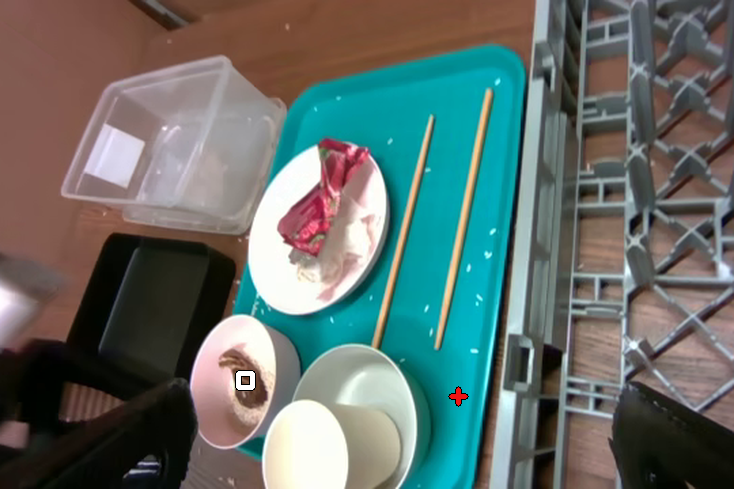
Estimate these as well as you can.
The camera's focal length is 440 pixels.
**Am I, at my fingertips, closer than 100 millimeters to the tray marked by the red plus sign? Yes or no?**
no

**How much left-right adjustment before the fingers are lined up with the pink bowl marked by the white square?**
left by 154 millimeters

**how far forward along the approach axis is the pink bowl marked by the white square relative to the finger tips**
approximately 258 millimeters

